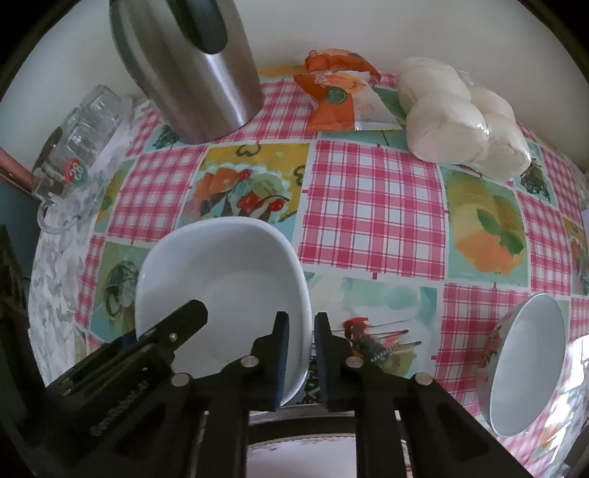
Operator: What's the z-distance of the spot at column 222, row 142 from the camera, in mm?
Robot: The depth is 219 mm.
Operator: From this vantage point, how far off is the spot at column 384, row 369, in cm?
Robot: Approximately 14.7 cm.
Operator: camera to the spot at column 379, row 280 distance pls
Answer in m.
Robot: Depth: 0.164 m.
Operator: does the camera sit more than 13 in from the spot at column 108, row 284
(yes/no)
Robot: no
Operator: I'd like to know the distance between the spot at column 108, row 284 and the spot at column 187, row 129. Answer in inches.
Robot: Around 7.9 in, point to point.
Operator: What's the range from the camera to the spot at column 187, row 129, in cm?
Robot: Looks like 20.2 cm.
